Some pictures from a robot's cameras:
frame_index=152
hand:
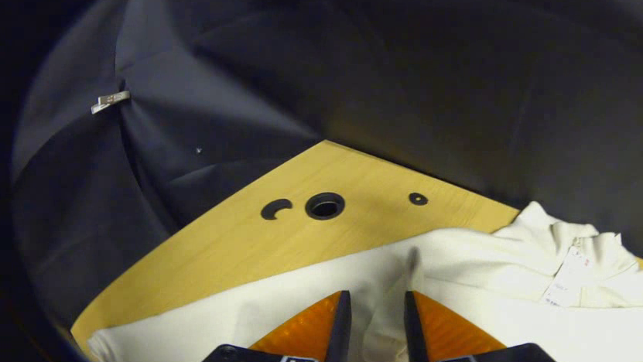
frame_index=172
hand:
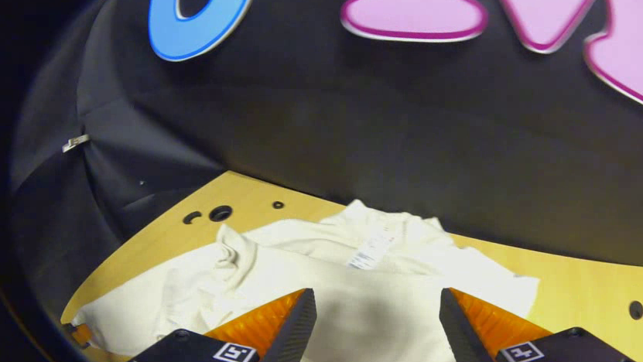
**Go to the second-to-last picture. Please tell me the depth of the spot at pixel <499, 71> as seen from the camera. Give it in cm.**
14.7 centimetres.

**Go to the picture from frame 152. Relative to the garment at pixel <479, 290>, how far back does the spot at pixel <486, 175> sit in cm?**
9.8 centimetres.

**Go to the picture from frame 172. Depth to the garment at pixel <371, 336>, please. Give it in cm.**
23.1 centimetres.

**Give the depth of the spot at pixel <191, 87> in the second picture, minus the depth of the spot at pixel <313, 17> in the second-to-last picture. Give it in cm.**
15.8 centimetres.

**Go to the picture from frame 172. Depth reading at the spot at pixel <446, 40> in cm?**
15.6 centimetres.

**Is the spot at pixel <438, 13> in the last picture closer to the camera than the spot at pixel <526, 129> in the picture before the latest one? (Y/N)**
Y.

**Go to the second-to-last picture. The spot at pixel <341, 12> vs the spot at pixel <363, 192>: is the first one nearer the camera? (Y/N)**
Y.

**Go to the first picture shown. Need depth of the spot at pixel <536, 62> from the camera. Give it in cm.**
11.4 centimetres.

